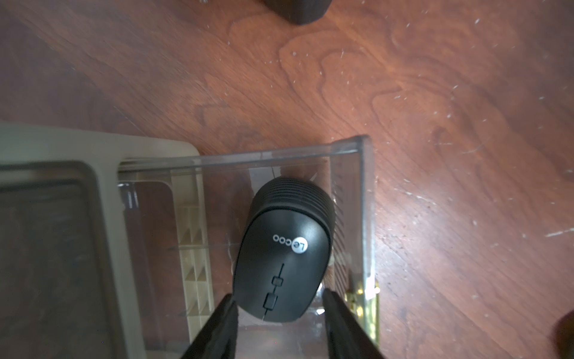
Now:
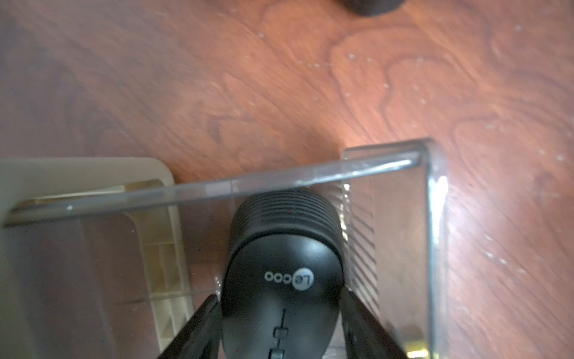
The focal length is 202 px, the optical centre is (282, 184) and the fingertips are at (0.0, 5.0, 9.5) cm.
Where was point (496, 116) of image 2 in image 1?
[400, 89]
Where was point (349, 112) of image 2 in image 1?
[296, 94]
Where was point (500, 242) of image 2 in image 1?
[414, 183]
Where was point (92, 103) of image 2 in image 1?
[108, 102]
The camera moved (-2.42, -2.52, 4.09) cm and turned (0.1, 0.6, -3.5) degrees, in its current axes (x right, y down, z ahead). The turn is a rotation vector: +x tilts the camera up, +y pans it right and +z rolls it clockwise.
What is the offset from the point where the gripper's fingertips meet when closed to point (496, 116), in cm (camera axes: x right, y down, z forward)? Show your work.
Match in image 1: (400, 89)
Lens distortion: small
With the camera's turn undone = (400, 89) rotated by (-0.1, -0.6, 3.5) degrees = (403, 97)
Parallax in x = 403 - 496 = -93 px
Pixels from centre = 403 - 282 = 121 px
Depth = (focal length · move right - pixels from centre · move ahead) / parallax = (202 · (-2.42) - 121 · 4.09) / (-93) = (-488.84 - 494.89) / (-93) = -983.73 / (-93) = 10.6 cm
Right of the camera ≈ 11.3 cm
Down from the camera ≈ -3.4 cm
From the fingertips = (right, down, depth) - fingertips = (11.3, -3.4, 10.6) - (0.0, 5.0, 9.5) = (11.3, -8.4, 1.1) cm
Between the fingers? no
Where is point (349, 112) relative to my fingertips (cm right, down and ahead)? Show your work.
Match in image 1: (296, 94)
Lens distortion: small
With the camera's turn undone = (296, 94) rotated by (-0.1, -0.6, 3.5) degrees = (299, 95)
Parallax in x = 299 - 349 = -50 px
Pixels from centre = 299 - 282 = 17 px
Depth = (focal length · move right - pixels from centre · move ahead) / parallax = (202 · (-2.42) - 17 · 4.09) / (-50) = (-488.84 - 69.53) / (-50) = -558.37 / (-50) = 11.2 cm
Right of the camera ≈ 3.7 cm
Down from the camera ≈ -3.8 cm
From the fingertips = (right, down, depth) - fingertips = (3.7, -3.8, 11.2) - (0.0, 5.0, 9.5) = (3.7, -8.8, 1.7) cm
Between the fingers? no
